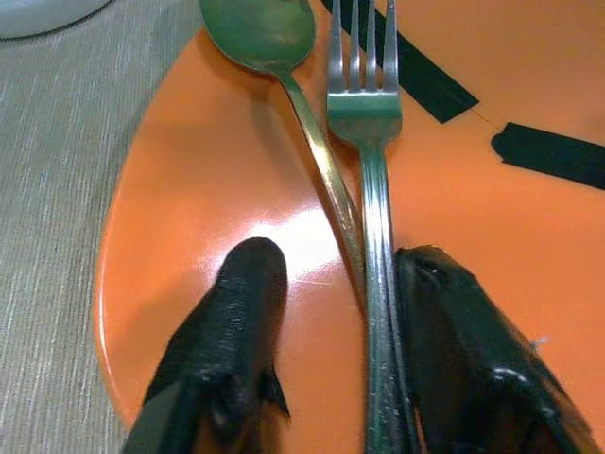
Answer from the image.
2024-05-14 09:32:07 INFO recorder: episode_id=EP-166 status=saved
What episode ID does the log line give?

EP-166

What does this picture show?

A gripper with two dark fingers reaches over a round orange surface where a fork and a spoon lie partly crossed, with dark strips of tape nearby.

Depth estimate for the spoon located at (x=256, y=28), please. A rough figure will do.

14 cm

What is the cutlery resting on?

The cutlery is lying on a round, shiny orange surface.

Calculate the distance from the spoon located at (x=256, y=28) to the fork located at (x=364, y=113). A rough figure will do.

5 cm

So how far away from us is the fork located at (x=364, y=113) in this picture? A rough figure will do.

13 cm

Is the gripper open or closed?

It is open.

